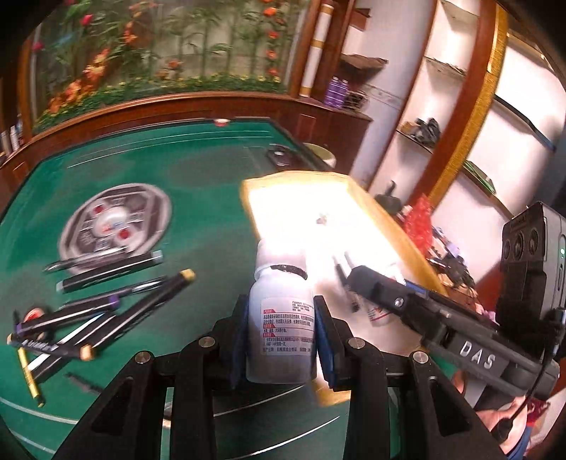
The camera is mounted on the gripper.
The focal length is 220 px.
the white pill bottle grasp width ... 3 centimeters
